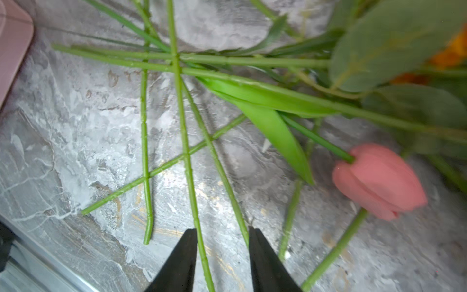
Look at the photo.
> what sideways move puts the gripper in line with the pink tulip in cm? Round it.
9 cm right.
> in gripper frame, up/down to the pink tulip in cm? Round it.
3 cm up.
